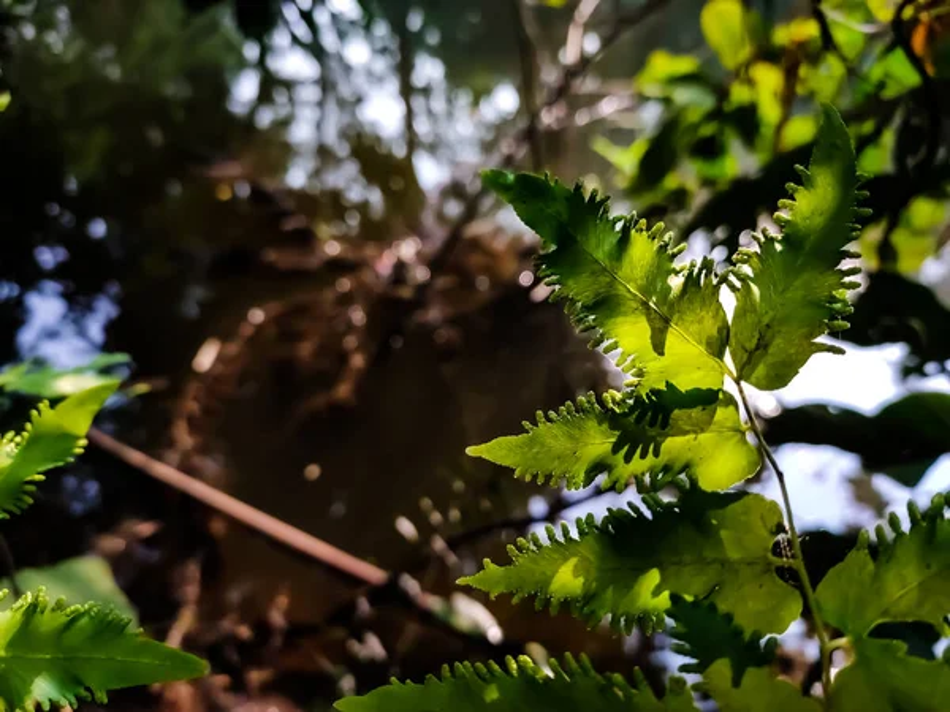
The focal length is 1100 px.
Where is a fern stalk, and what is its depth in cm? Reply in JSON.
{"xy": [794, 540], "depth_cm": 22.9}
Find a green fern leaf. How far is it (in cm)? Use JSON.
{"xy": [656, 564], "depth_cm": 22.9}
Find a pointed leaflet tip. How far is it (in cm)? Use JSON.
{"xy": [798, 268], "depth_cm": 22.4}
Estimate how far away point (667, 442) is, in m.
0.233
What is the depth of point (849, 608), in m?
0.217
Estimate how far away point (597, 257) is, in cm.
22.7
